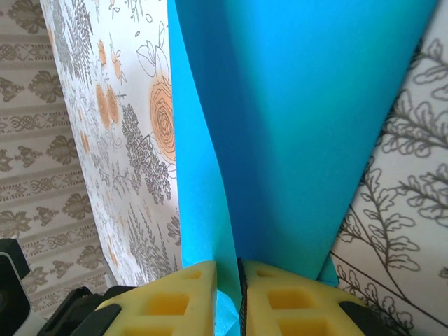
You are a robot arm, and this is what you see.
Q1. Tell me how far into the scene the paper at x=294, y=126 sits, measured from the camera.
A1. About 6.3 cm

Q2. The paper at x=294, y=126 - right of the hand or not?
A2. Yes

